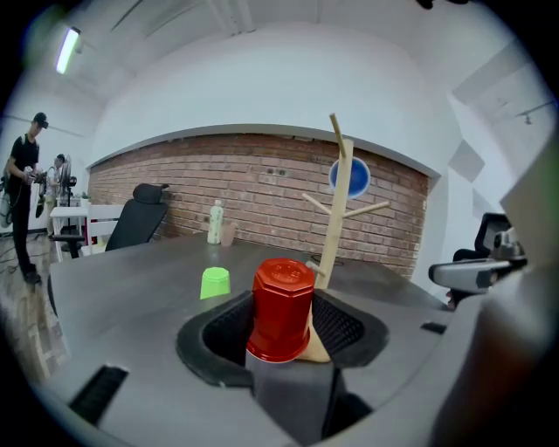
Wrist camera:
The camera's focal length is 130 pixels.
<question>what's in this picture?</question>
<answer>A gripper is at a red cup on a dark table, with a green cup, a bottle and a wooden stand with pegs nearby, and a person standing in the background.</answer>
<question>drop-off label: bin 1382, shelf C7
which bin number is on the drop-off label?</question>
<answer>bin 1382</answer>
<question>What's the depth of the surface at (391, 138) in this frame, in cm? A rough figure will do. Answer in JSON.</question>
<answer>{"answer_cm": 54}</answer>
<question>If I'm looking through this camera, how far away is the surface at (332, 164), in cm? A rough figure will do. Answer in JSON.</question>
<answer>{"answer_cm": 72}</answer>
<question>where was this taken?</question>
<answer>Indoors, in a white-walled room with a brick section behind a dark table.</answer>
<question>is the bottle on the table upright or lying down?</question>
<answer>upright</answer>
